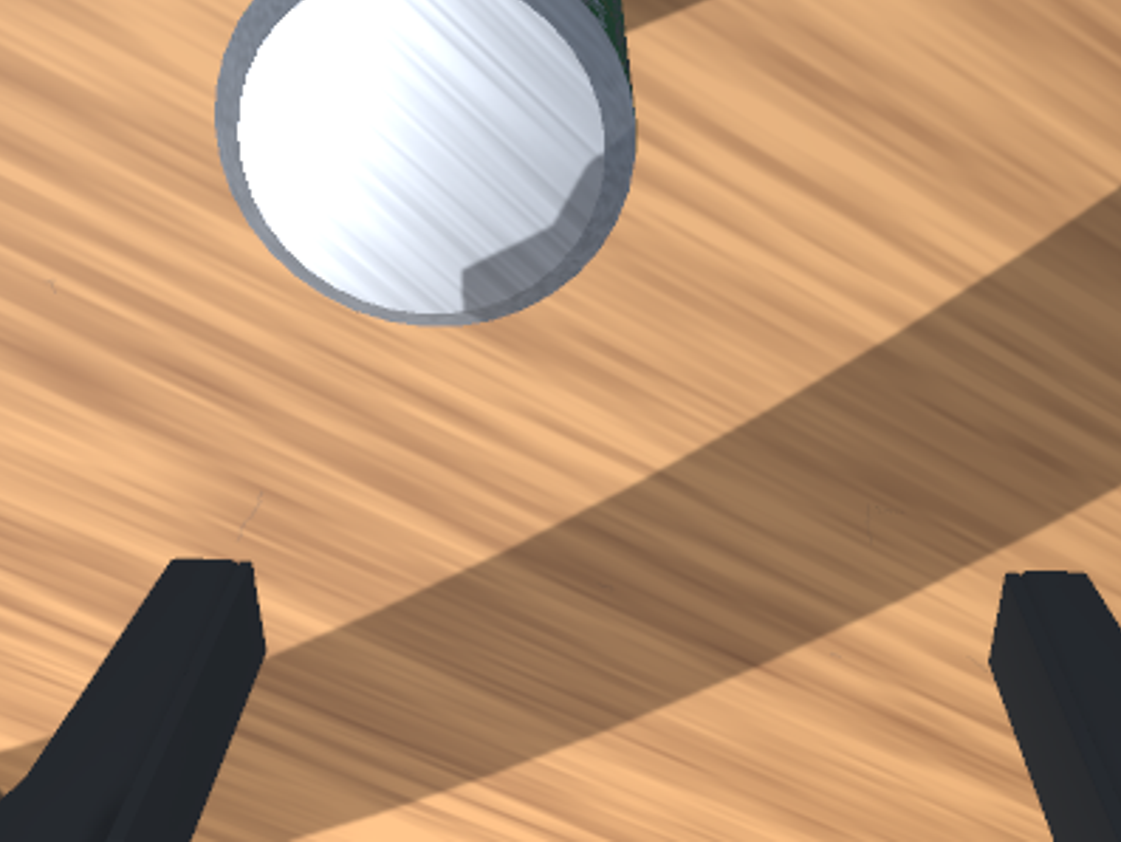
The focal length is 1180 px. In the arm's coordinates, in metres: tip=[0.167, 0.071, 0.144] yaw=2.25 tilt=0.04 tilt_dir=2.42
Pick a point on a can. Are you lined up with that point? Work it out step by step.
Can: at (439, 91)
Spot straight below the gripper: (605, 97)
Error right in the image ≈ -0.022 m
Error up in the image ≈ 0.040 m
Image right, in the arm's axes = (cos(yaw), sin(yaw)) = (cos(2.25), sin(2.25)) = (-0.628, 0.778)
Image up, in the arm's axes = (-sin(yaw), cos(yaw)) = (-0.778, -0.628)
Move = error right · image right + error up · image up = -0.022 · (-0.628, 0.778) + 0.040 · (-0.778, -0.628) = (-0.017, -0.042) m
Target = tip + move = (0.167, 0.071) + (-0.017, -0.042) = (0.150, 0.029) m
Distance to move = √((-0.017)² + (-0.042)²) = 0.045 m
Lined up (within 0.02 m)? 0.045 ≥ 0.02, so no
